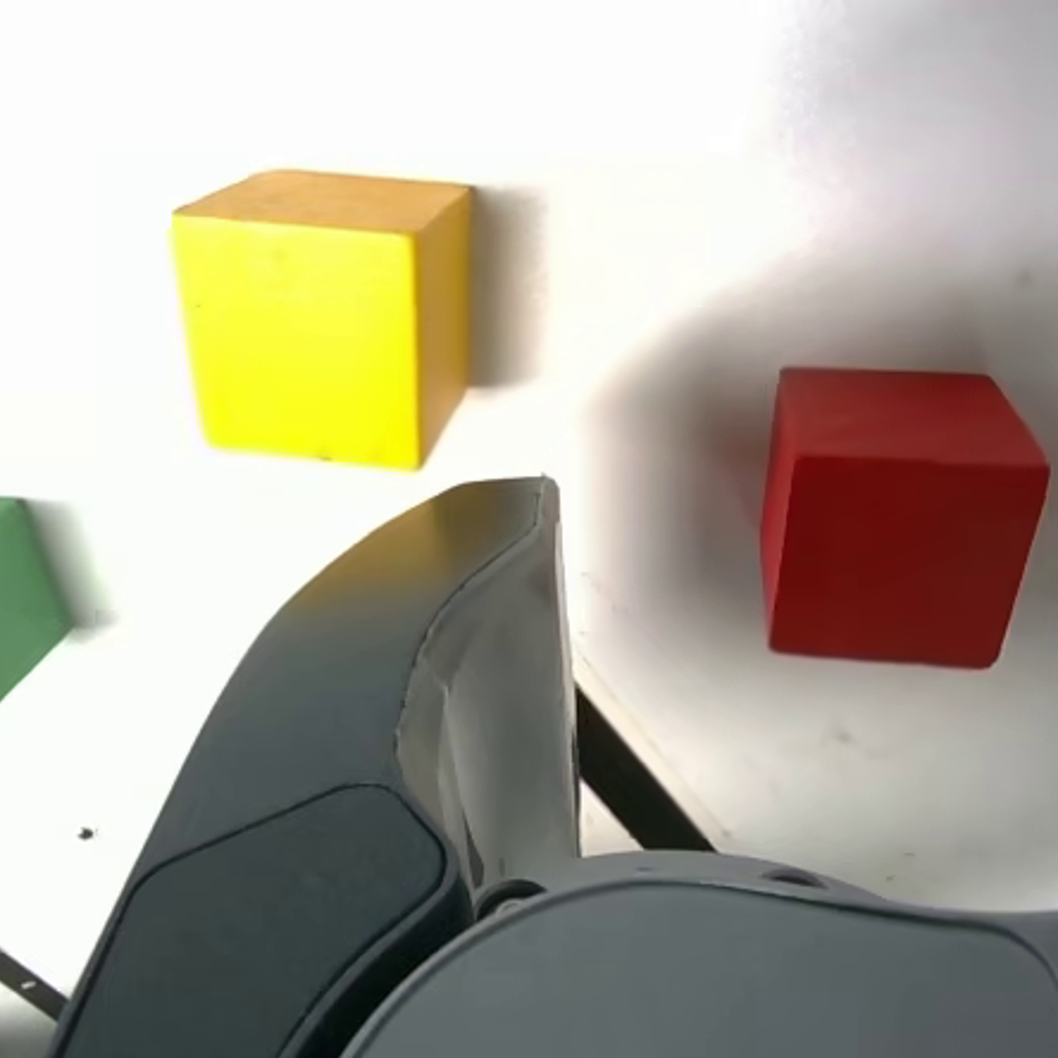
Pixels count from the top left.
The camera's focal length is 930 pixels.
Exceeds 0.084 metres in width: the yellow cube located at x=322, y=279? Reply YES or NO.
NO
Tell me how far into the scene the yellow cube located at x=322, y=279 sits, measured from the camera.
14.6 centimetres
